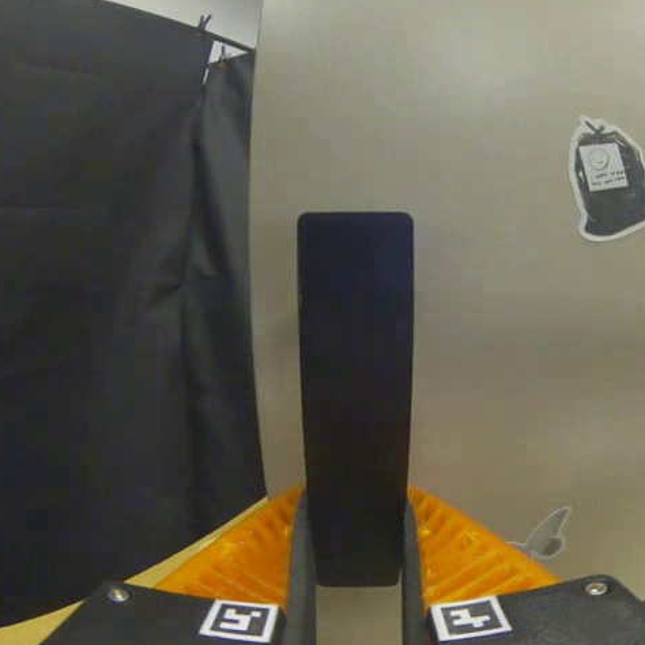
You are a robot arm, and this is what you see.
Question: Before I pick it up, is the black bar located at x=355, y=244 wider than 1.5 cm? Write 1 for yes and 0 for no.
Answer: 1

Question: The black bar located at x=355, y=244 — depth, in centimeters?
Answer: About 11.6 cm

